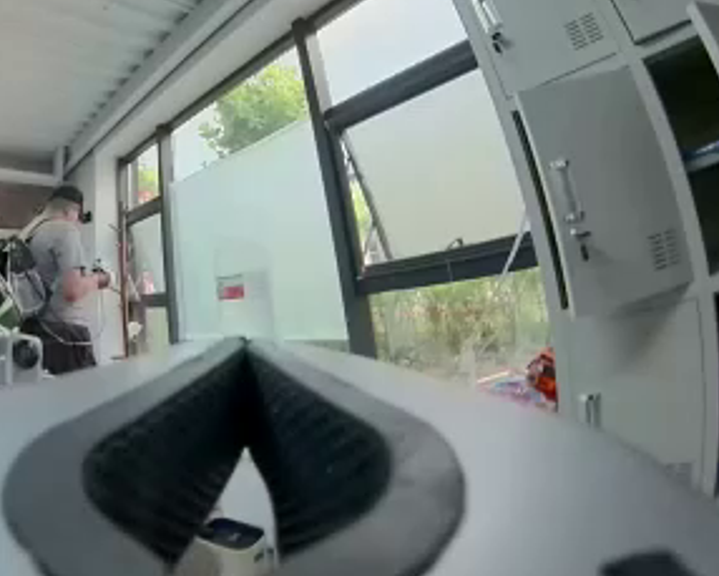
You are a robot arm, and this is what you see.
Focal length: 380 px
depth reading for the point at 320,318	7.0ft.
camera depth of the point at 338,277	6.7ft.
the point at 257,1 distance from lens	5.4ft.
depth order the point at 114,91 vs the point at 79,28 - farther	The point at 114,91.
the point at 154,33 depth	6.3ft.
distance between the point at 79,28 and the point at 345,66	6.0ft.
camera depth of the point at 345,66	6.1ft.
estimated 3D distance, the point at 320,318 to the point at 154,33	7.2ft.
